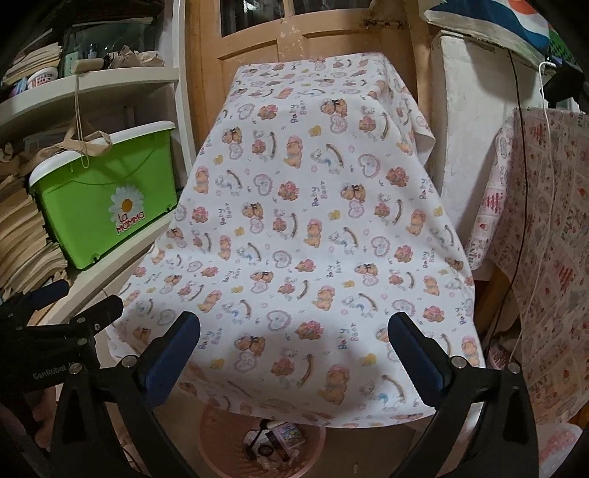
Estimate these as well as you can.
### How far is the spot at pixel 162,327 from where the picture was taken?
10.4 in

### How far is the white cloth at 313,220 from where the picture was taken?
13.8 in

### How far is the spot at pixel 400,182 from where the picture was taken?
11.4 in

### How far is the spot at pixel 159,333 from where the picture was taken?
9.9 in

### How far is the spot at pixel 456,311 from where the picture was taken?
9.5 in

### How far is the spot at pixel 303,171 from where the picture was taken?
12.7 in

